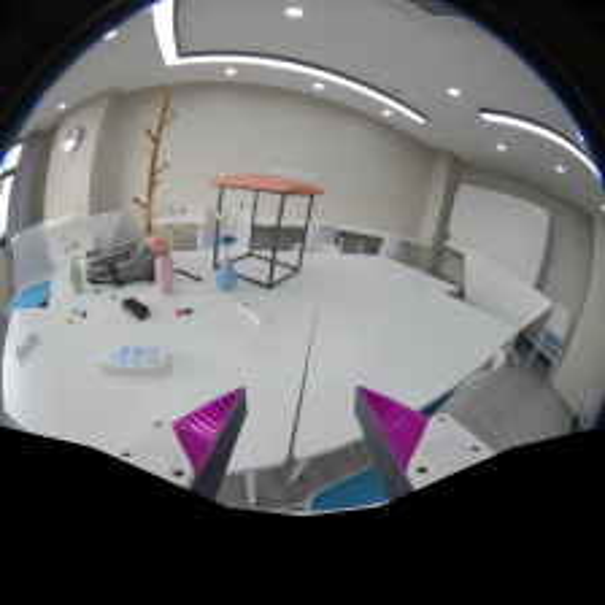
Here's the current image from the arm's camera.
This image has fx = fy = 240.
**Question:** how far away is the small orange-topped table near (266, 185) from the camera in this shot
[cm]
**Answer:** 81.3 centimeters

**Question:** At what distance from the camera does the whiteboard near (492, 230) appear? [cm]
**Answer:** 281.7 centimeters

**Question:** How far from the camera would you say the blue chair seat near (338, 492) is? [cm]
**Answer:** 47.4 centimeters

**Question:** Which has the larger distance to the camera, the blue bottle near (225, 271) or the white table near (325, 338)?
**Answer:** The blue bottle

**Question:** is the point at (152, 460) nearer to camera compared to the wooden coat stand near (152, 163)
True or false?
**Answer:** True

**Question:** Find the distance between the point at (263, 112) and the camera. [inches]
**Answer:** 89.0 inches

